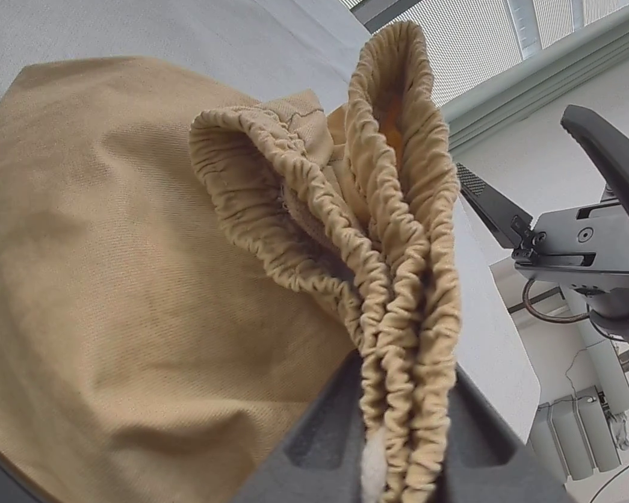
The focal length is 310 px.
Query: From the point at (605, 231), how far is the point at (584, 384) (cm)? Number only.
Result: 257.5
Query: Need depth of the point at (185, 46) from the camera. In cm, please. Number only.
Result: 24.8
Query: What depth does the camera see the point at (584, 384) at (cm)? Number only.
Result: 169.7
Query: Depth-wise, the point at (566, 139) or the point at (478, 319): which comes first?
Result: point at (478, 319)
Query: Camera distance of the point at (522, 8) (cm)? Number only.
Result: 95.2
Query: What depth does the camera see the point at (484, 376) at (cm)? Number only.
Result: 47.2
